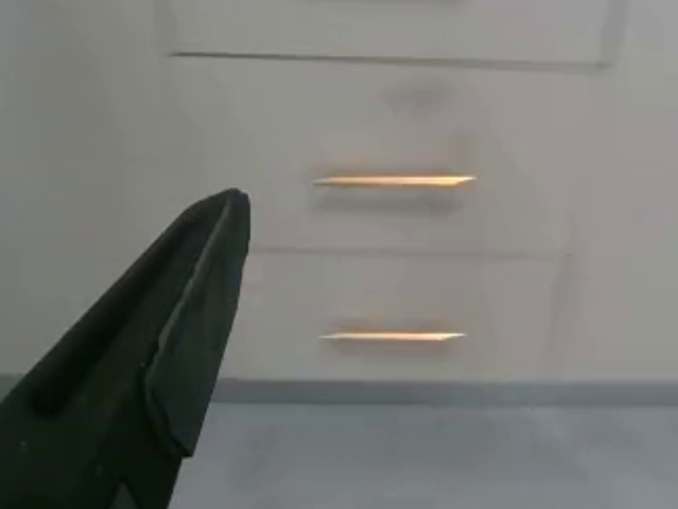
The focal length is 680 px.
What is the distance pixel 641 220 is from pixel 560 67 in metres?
0.224

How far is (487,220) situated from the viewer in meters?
0.759

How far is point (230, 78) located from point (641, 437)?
72.3 cm

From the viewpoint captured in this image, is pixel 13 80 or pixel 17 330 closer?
pixel 13 80

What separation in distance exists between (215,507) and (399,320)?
1.122 feet

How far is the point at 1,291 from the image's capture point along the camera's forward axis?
2.959 feet

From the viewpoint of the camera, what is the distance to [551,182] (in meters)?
0.720

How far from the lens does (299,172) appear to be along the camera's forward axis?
0.738 m

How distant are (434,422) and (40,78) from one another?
2.130ft

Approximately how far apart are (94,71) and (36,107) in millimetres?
78

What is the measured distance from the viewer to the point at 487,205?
0.747 metres

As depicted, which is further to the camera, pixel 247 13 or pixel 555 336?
pixel 555 336

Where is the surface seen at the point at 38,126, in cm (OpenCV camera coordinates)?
(-29.2, -12.8, 73.5)

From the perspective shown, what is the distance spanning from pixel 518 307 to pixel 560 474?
245 mm

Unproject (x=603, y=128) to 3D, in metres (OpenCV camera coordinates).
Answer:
(0.273, -0.131, 0.674)

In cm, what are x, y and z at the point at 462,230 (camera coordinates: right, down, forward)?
(14.0, -2.7, 77.1)

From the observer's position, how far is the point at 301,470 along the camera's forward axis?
95.8 centimetres

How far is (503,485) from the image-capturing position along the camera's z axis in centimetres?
89.7

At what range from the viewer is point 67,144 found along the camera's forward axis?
2.446ft

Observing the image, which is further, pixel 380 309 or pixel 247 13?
pixel 380 309

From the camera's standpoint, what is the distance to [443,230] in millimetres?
773
